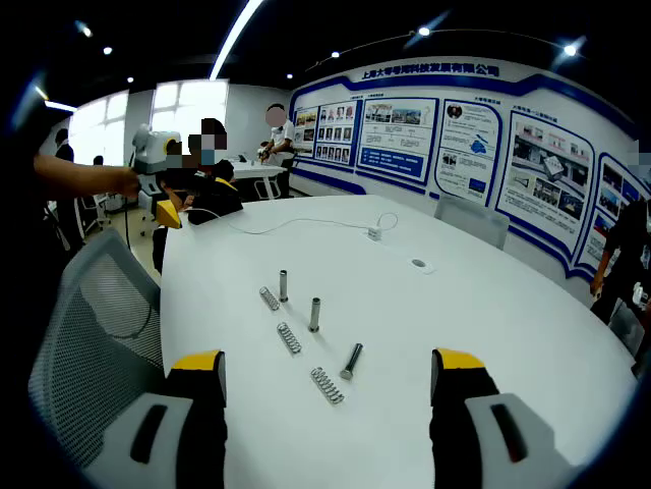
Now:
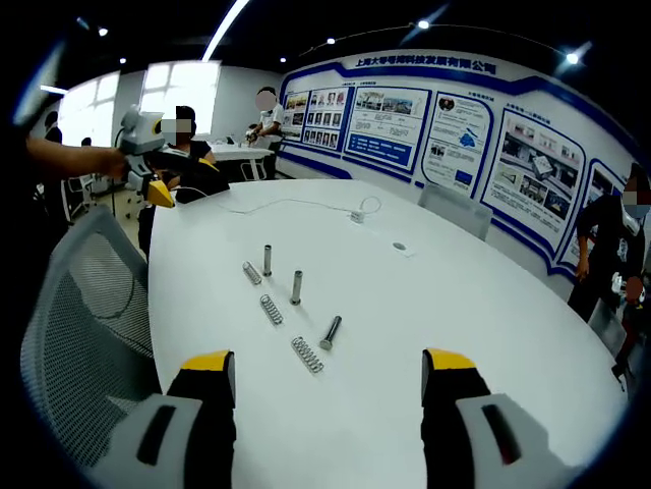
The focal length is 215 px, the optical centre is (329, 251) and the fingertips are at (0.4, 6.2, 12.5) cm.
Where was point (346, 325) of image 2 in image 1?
[367, 351]
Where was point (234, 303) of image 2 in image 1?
[251, 329]
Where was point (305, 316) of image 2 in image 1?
[324, 344]
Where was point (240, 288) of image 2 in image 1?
[257, 314]
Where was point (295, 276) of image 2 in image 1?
[313, 303]
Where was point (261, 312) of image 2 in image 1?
[279, 340]
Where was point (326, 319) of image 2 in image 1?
[346, 347]
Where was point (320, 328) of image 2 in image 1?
[340, 357]
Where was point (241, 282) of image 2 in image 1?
[258, 308]
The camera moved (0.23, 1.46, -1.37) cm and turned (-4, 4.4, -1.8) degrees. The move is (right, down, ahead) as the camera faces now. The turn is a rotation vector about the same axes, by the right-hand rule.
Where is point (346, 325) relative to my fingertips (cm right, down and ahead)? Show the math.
In image 1: (367, 351)
Lens distortion: small
Without the rotation = (367, 351) rotated by (4, -4.4, 1.8) degrees = (347, 333)
Parallax in y = 333 − 325 = 8 px, too small to triangulate
Depth ≈ 30.8 cm
Right of the camera ≈ 2.7 cm
Down from the camera ≈ 11.0 cm
Offset = (right, down, depth) − fingertips = (2.7, 11.0, 30.8) − (0.4, 6.2, 12.5) = (2.3, 4.8, 18.3) cm
Between the fingers? no
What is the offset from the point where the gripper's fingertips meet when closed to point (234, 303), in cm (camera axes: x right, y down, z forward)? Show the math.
In image 1: (251, 329)
Lens distortion: too large to triangulate
Depth ≈ 29.9 cm
Right of the camera ≈ -14.5 cm
Down from the camera ≈ 7.8 cm
Offset = (right, down, depth) − fingertips = (-14.5, 7.8, 29.9) − (0.4, 6.2, 12.5) = (-14.9, 1.6, 17.4) cm
Between the fingers? no
